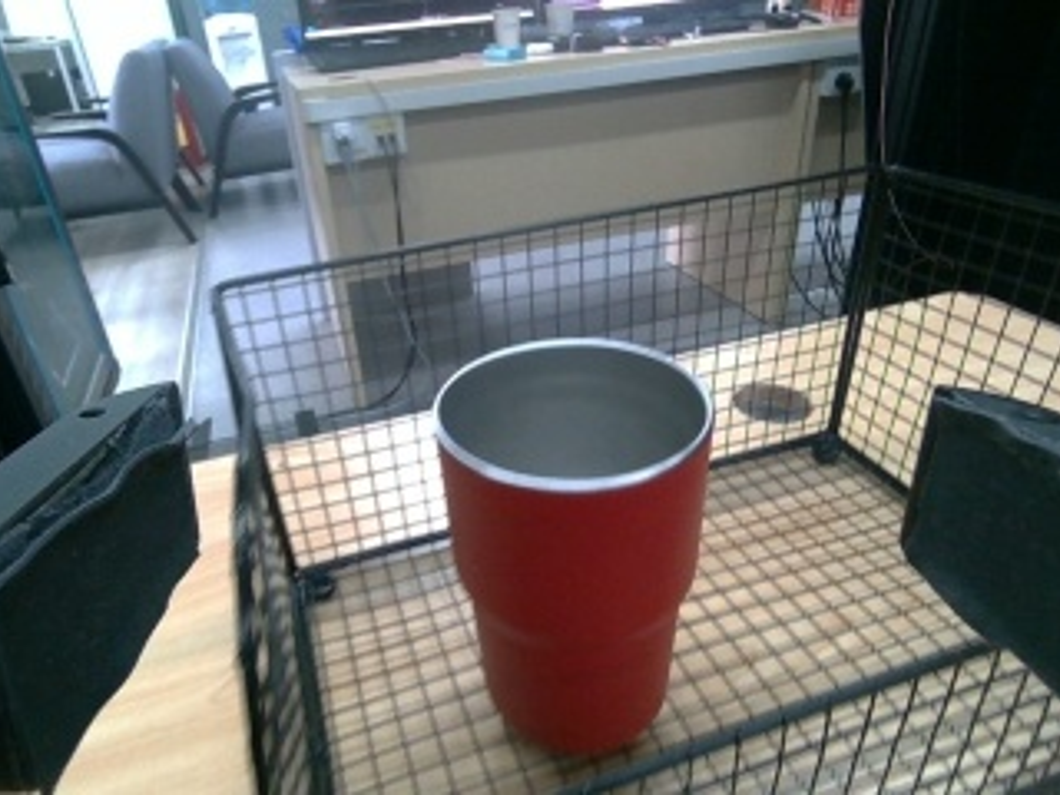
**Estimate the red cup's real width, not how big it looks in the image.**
Roughly 74 mm.

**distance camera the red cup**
Roughly 263 mm.

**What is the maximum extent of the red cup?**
Roughly 147 mm.

